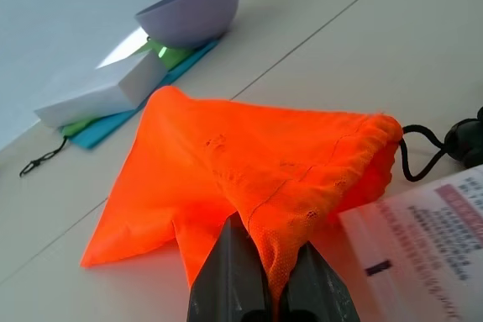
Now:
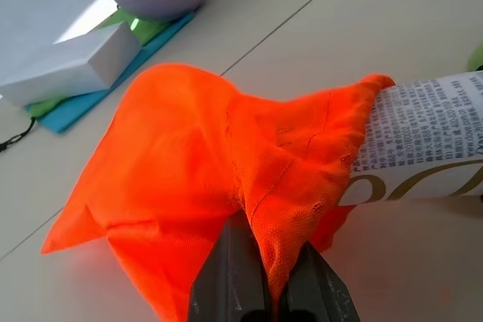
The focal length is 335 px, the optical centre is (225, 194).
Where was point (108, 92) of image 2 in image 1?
[135, 112]
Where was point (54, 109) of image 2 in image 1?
[84, 129]
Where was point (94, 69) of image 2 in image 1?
[123, 91]
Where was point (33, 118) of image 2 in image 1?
[65, 137]
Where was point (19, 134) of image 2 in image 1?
[52, 152]
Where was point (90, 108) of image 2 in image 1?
[117, 127]
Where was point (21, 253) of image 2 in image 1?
[46, 255]
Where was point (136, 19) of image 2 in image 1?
[164, 48]
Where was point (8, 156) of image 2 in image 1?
[41, 171]
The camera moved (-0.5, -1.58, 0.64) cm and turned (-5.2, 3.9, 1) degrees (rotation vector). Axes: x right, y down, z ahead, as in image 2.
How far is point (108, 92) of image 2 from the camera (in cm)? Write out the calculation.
Match in image 1: (135, 112)
Lens distortion: small
Corrected for the turn = (135, 112) rotated by (5.2, -3.9, -1) degrees = (105, 79)
Shift in y = 79 - 92 = -13 px
Pixels from centre = 79 - 194 = -115 px
Depth = (focal length * move down - pixels from centre * move ahead) / shift = (335 * (-1.58) - (-115) * 0.64) / (-13) = (-529.3 - (-73.6)) / (-13) = -455.7 / (-13) = 35.1 cm
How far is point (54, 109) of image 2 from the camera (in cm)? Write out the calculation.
Match in image 1: (84, 129)
Lens distortion: small
Corrected for the turn = (84, 129) rotated by (5.2, -3.9, -1) degrees = (51, 97)
Shift in y = 97 - 109 = -12 px
Pixels from centre = 97 - 194 = -97 px
Depth = (focal length * move down - pixels from centre * move ahead) / shift = (335 * (-1.58) - (-97) * 0.64) / (-12) = (-529.3 - (-62.08)) / (-12) = -467.22 / (-12) = 38.9 cm
